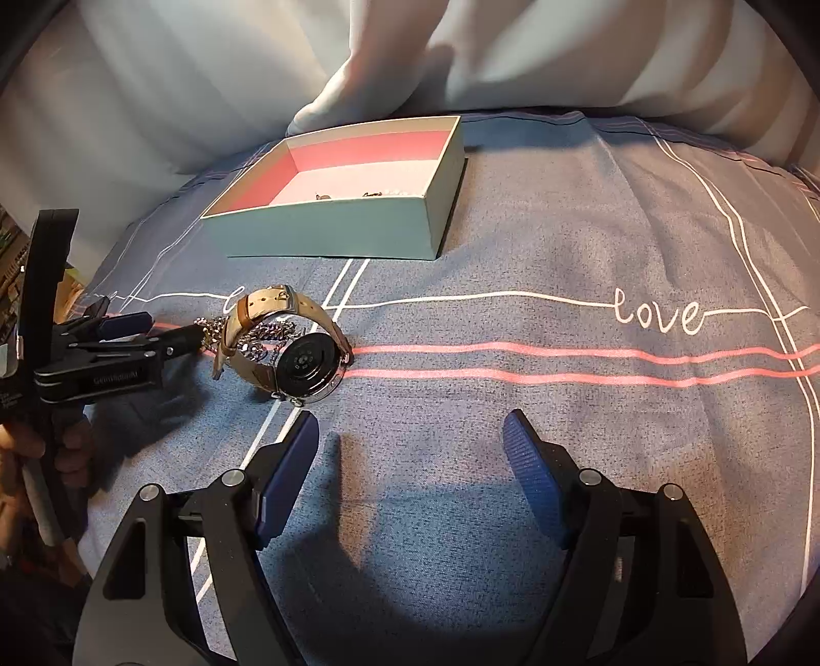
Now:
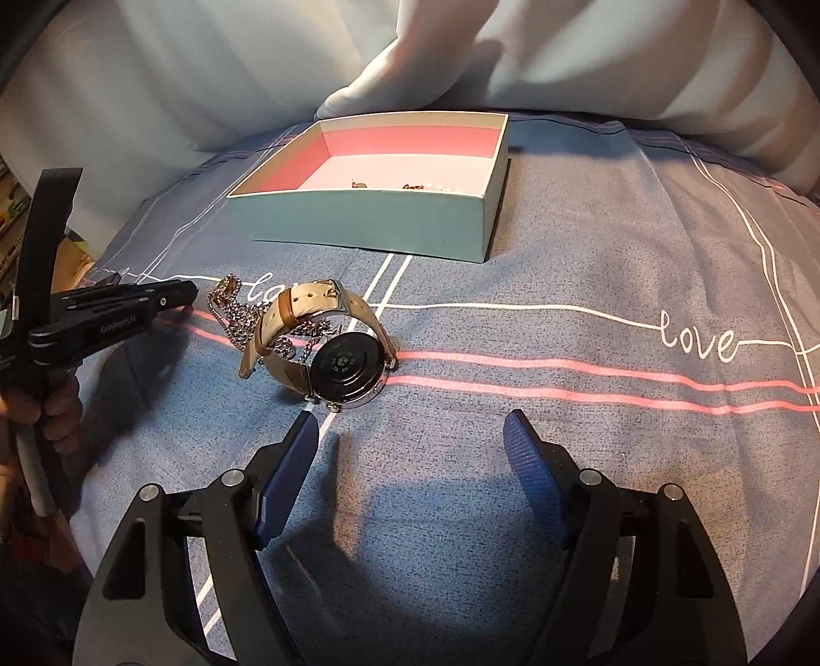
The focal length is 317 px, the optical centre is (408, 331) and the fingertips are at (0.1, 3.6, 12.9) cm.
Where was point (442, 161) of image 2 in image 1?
[399, 167]
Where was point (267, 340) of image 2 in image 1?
[230, 342]
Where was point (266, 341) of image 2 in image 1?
[230, 343]
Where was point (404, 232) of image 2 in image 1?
[362, 238]
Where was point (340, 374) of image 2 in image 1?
[300, 371]
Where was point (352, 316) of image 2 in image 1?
[304, 317]
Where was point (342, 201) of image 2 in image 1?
[305, 213]
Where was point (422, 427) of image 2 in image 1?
[376, 414]
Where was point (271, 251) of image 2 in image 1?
[244, 266]
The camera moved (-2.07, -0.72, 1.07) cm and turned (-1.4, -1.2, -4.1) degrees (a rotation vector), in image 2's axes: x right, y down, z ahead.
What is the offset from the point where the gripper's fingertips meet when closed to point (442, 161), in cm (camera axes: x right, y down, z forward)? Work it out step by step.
In image 1: (399, 167)
Lens distortion: too large to triangulate
Depth ≈ 26.2 cm
Right of the camera ≈ 3.1 cm
Down from the camera ≈ -15.7 cm
Offset = (right, down, depth) − fingertips = (3.1, -15.7, 26.2) − (0.1, 3.6, 12.9) = (3.0, -19.3, 13.3) cm
Would the fingertips close on that exact spot? no
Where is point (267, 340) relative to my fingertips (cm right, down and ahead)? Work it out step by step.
In image 1: (230, 342)
Lens distortion: too large to triangulate
Depth ≈ 11.2 cm
Right of the camera ≈ -5.4 cm
Down from the camera ≈ 0.4 cm
Offset = (right, down, depth) − fingertips = (-5.4, 0.4, 11.2) − (0.1, 3.6, 12.9) = (-5.5, -3.2, -1.7) cm
Would the fingertips close on that exact spot? no
